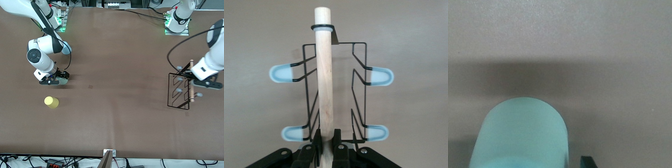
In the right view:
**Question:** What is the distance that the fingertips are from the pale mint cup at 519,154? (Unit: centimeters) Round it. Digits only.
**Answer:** 5

